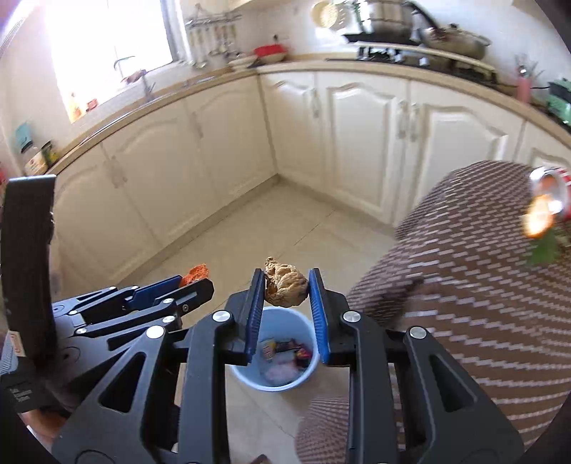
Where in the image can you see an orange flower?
(537, 220)

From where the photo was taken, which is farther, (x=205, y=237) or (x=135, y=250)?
(x=205, y=237)

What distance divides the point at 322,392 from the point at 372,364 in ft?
2.466

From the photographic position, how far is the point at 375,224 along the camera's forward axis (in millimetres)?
1055

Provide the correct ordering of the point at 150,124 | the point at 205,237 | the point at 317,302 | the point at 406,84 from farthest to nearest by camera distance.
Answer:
the point at 205,237 → the point at 150,124 → the point at 406,84 → the point at 317,302

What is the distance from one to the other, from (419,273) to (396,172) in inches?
30.18

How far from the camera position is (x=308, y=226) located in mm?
1167

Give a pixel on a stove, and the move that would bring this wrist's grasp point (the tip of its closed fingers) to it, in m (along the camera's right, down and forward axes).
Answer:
[383,56], offset (0.415, -0.742, 0.554)

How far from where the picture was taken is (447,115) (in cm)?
49.4

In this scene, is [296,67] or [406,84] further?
[296,67]

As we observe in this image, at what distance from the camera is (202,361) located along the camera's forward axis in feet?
0.174

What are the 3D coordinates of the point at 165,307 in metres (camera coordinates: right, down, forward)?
(-0.068, 0.049, 0.103)

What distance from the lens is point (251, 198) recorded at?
1.388 meters

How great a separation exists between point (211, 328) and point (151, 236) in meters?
1.147

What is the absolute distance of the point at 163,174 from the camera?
91.5 centimetres

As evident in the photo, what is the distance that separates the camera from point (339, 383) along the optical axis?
582 mm

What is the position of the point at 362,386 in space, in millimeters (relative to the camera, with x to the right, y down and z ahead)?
(20, 45, 44)

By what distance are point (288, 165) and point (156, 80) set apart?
109.1 cm

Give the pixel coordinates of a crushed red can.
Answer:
(550, 191)

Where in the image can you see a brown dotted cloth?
(482, 286)

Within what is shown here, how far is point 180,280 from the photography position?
17.4 cm
